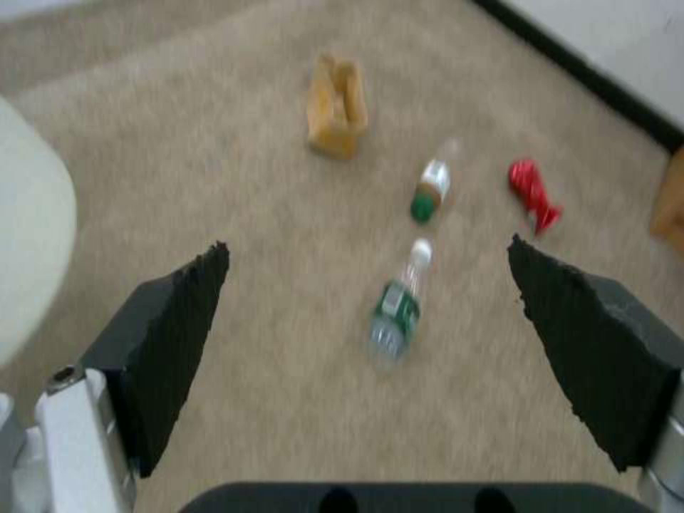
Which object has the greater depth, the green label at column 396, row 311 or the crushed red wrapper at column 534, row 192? crushed red wrapper
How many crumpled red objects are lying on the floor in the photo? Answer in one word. One
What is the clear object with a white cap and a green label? It is a plastic bottle.
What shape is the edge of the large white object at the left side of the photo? Curved and rounded
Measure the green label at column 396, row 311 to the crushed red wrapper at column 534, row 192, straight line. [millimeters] 387
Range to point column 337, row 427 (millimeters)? 447
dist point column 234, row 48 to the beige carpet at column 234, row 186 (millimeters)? 317
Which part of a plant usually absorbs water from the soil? The roots usually absorb water from the soil.
